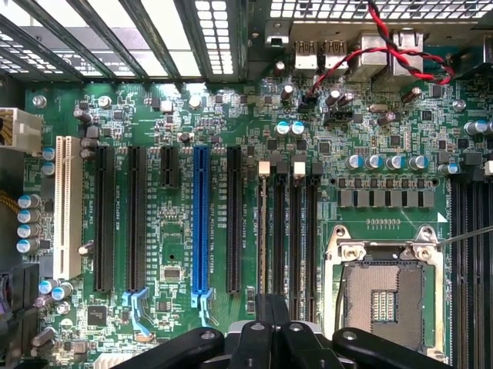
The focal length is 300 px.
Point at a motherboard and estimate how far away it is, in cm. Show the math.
Pixel: (187, 200)
Endpoints: (21, 224), (453, 217)
Size in the image = √((453 − 21)² + (224 − 217)²) = 432 px
Actual size ≈ 27.4 cm
Distance = focal length × actual size ÷ size in the image = 300 × 27.4 ÷ 432 = 19.0 cm
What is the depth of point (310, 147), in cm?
19.6
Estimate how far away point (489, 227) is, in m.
0.156
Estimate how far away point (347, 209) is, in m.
0.194
